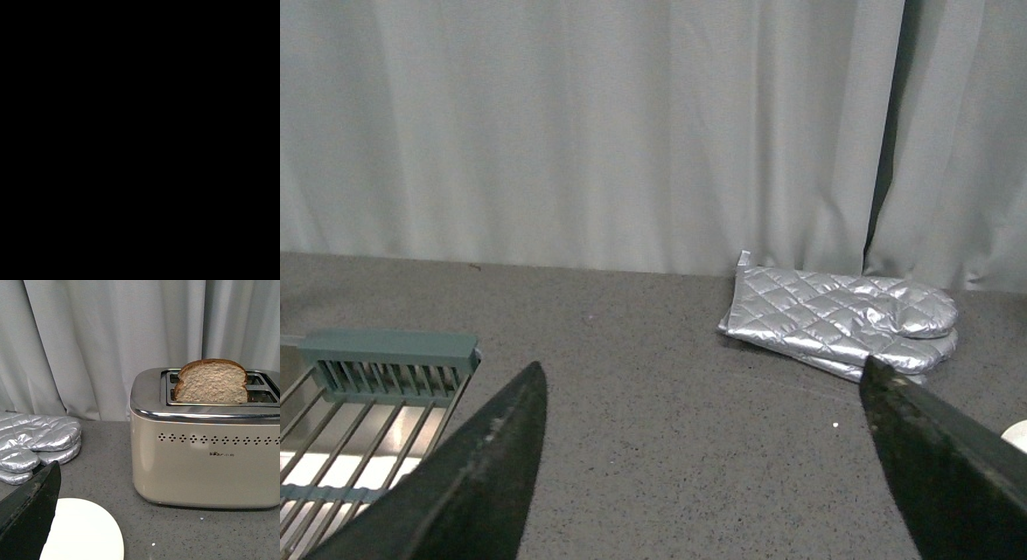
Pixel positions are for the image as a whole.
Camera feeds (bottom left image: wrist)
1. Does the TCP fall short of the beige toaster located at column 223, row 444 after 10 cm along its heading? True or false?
True.
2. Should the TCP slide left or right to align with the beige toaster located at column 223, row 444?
Right.
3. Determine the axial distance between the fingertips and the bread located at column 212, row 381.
23.8 cm.
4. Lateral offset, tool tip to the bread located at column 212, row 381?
Right by 8.1 cm.
